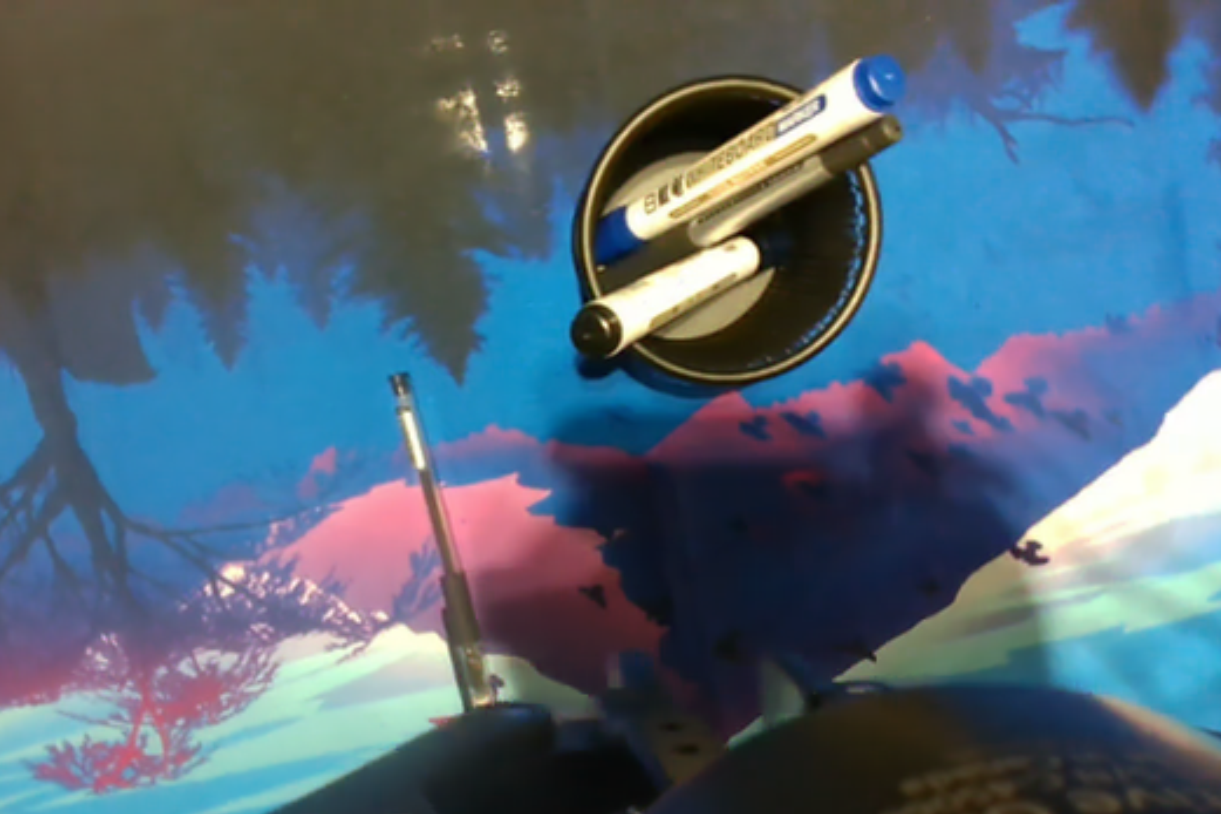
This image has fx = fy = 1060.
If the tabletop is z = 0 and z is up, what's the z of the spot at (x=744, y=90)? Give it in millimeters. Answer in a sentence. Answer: It's 92 millimeters up.
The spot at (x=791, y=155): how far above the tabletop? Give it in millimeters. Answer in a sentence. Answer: Its height is 104 millimeters.
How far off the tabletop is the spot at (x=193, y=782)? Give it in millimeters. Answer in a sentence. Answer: It's 0 millimeters up.
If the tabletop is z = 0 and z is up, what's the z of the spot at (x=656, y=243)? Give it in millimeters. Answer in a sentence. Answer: It's 42 millimeters up.
